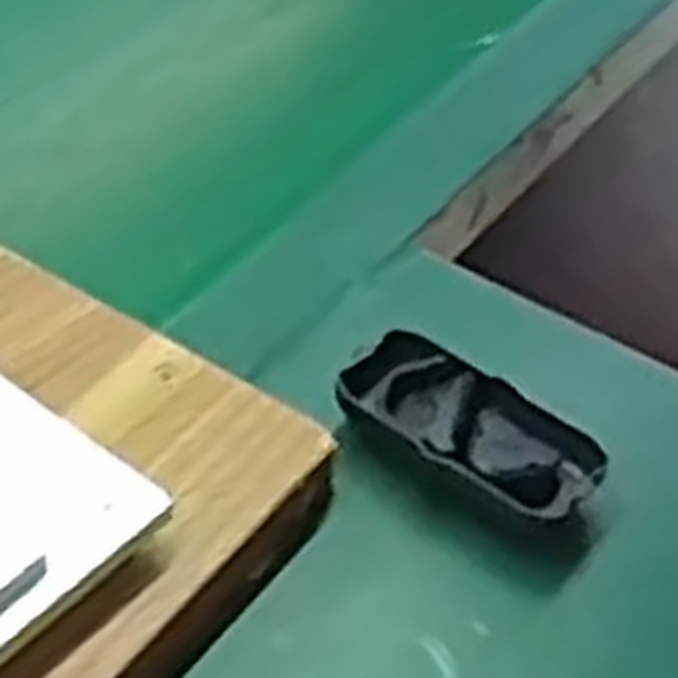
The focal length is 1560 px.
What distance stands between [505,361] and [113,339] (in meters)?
0.169

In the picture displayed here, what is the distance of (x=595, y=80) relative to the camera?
2.869 feet

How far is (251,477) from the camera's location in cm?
60.8

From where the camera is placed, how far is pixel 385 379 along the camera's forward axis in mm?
649

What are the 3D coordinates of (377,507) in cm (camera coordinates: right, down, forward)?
(1.5, 6.6, 62.7)

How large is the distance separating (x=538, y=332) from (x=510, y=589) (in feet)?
0.454

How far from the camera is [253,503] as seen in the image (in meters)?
0.595

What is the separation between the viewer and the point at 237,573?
1.906 ft

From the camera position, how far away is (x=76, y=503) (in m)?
0.555

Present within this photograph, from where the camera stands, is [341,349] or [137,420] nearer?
[137,420]

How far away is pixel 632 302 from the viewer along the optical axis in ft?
5.081

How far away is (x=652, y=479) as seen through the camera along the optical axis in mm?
649

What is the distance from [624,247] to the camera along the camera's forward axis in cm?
150.0

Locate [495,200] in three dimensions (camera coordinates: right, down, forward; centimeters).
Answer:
(8.6, -7.6, 85.6)

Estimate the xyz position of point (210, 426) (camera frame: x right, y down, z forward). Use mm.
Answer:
(-51, 35, 625)

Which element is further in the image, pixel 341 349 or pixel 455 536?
pixel 341 349

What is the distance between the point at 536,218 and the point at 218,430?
930 millimetres

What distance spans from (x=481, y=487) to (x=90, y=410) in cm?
15.7

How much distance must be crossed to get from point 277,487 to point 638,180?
0.915m

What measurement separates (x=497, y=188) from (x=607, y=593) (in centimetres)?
29.1
